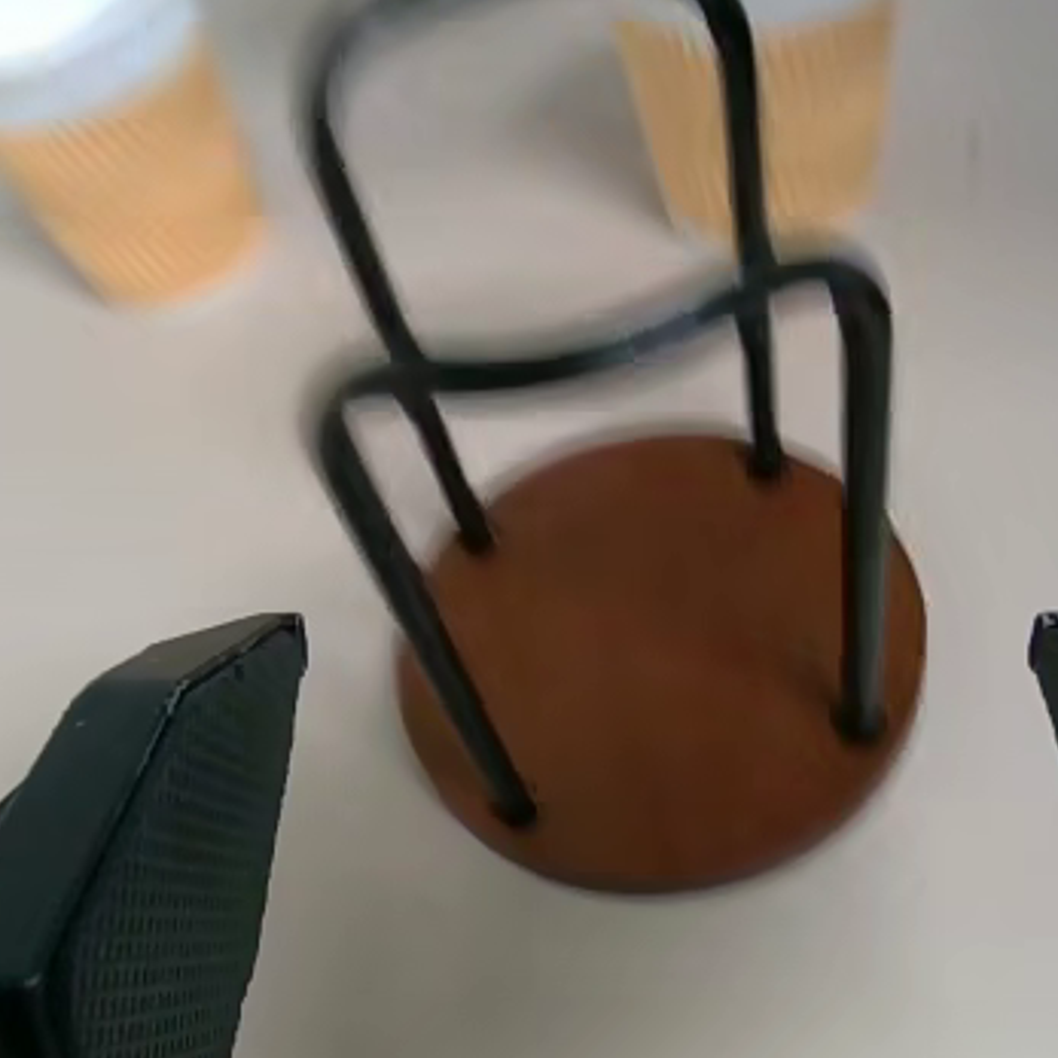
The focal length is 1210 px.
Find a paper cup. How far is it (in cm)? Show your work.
Pixel: (92, 129)
Endpoints: (3, 178), (200, 14)
Size in the image = √((200 - 3)² + (178 - 14)²) = 256 px
Physical size ≈ 6.5 cm
Distance = focal length · physical size / size in the image = 1210 · 6.5 / 256 = 30.7 cm
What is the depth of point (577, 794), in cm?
22.2
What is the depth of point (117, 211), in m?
0.31
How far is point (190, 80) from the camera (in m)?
0.30
